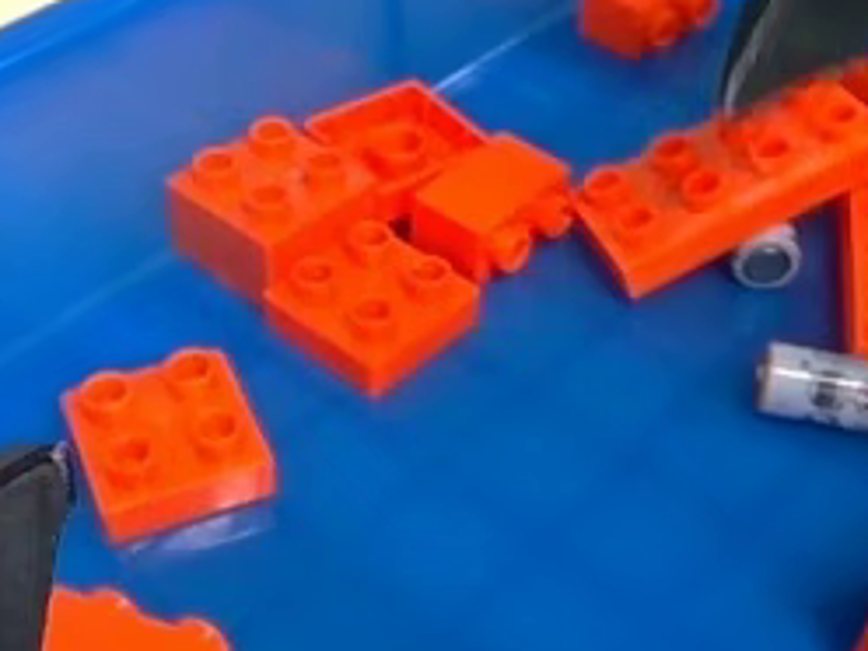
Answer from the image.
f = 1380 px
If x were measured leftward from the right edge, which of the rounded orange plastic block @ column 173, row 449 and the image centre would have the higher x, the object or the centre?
the object
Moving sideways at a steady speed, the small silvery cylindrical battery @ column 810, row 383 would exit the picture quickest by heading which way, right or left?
right
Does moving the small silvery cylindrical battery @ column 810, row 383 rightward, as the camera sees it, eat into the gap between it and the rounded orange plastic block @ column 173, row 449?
no
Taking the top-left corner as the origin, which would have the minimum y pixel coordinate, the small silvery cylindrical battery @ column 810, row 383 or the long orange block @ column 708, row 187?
the long orange block
